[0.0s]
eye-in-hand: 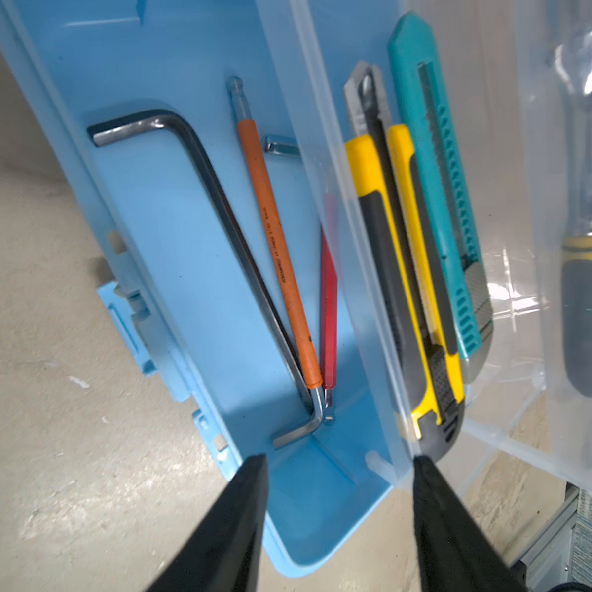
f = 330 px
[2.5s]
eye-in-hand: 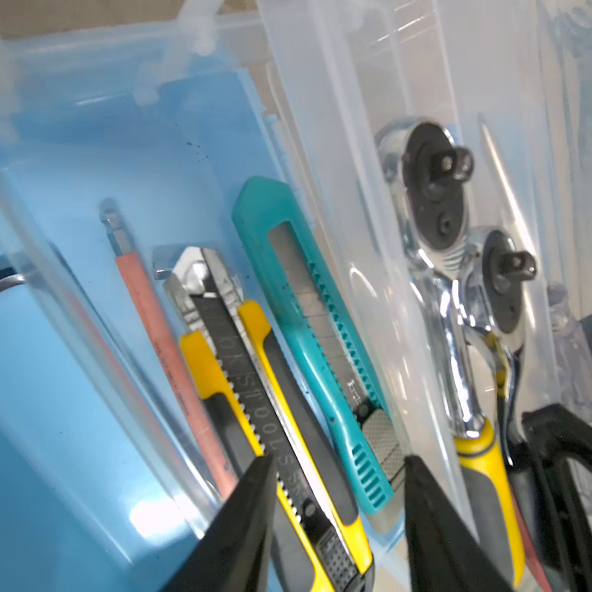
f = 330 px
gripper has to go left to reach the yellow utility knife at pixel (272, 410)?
yes
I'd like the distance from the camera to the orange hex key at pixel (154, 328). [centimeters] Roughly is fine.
approx. 18 centimeters
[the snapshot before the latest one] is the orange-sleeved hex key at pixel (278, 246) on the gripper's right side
no
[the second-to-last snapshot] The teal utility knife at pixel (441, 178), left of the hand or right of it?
right
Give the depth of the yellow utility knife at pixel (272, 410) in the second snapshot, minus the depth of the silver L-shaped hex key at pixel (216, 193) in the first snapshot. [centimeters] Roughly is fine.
-6 centimeters
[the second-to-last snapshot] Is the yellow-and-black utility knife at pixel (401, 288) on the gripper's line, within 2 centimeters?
no
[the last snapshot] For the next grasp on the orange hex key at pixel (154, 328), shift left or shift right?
left
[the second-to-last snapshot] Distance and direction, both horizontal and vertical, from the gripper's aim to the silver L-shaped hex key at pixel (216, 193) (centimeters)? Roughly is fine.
left: 6 centimeters; up: 5 centimeters
